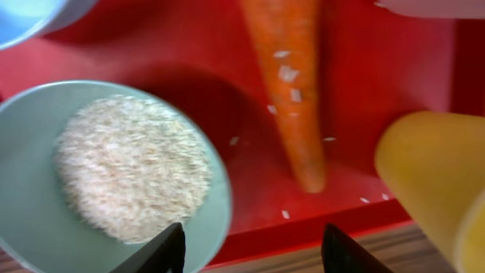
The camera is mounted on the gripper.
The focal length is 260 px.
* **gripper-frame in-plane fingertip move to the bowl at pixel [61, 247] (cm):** 11.1 to the left and 4.6 down
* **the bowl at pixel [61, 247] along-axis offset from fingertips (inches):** 1.4
